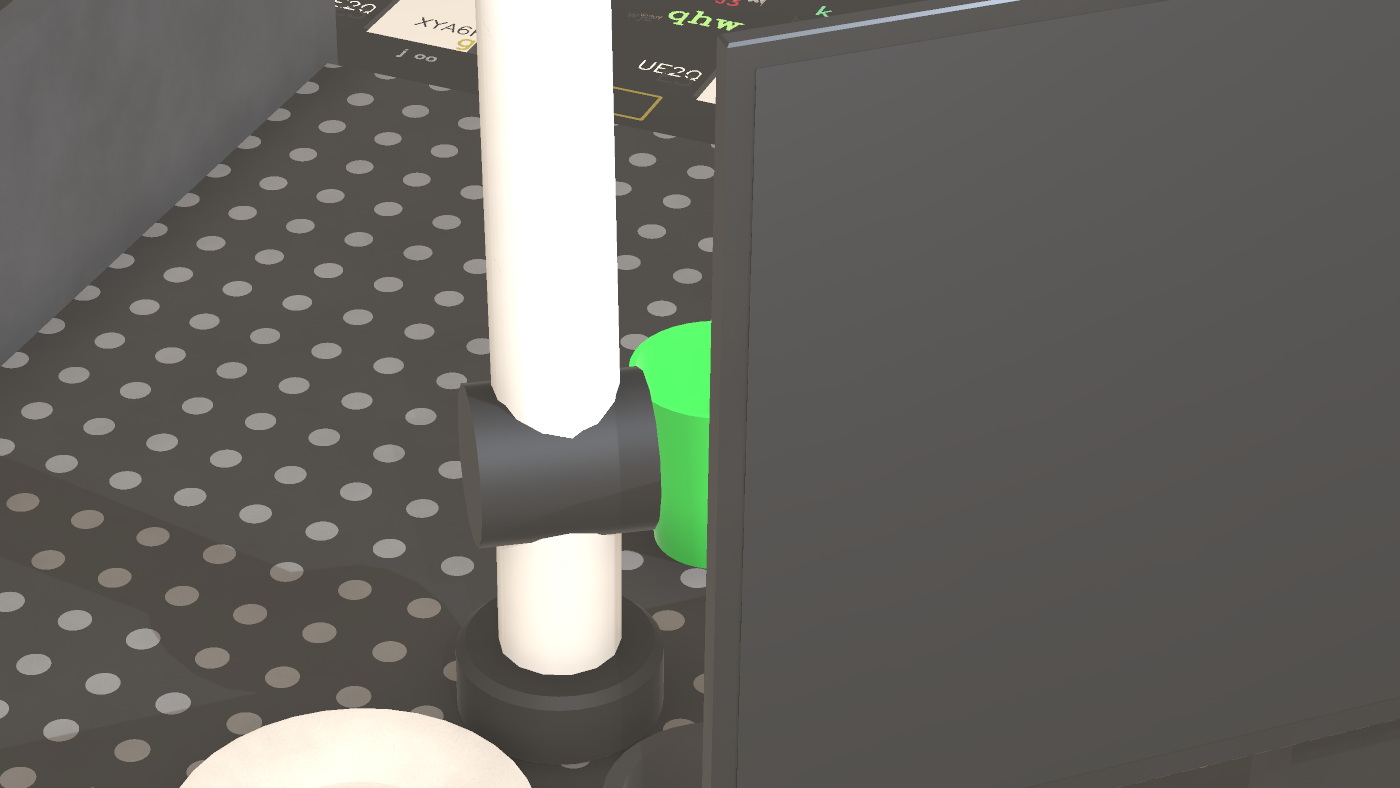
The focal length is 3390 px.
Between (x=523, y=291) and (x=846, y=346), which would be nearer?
(x=846, y=346)

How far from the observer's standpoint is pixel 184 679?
1414 mm

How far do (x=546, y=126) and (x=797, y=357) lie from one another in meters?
0.24

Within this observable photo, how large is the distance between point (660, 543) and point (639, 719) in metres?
0.14

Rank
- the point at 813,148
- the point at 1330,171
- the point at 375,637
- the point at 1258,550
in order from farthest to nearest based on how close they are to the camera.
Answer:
the point at 375,637, the point at 1258,550, the point at 1330,171, the point at 813,148

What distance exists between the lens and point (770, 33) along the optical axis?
973mm

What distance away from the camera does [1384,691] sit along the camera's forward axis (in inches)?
47.71

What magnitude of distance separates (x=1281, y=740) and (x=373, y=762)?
1.218ft

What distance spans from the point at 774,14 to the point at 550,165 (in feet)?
8.58

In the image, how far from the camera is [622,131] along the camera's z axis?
1814 millimetres

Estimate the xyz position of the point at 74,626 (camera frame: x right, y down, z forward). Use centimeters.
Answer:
(-26.6, 9.9, 144.3)

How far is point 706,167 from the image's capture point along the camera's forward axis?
1.78 meters

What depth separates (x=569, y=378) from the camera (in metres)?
1.29

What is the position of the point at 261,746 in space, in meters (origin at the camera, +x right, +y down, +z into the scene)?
(-0.176, 0.141, 1.356)

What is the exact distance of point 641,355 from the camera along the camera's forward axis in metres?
1.47

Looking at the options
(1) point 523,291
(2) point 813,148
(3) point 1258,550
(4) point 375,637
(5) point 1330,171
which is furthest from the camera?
(4) point 375,637

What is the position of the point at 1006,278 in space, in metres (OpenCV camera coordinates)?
(0.095, -0.036, 1.049)

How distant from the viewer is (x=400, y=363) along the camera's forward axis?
1.62m

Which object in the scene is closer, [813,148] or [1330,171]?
[813,148]

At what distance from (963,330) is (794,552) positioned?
0.09 metres

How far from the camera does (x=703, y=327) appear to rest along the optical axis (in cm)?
148.9

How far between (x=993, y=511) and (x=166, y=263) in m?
0.70
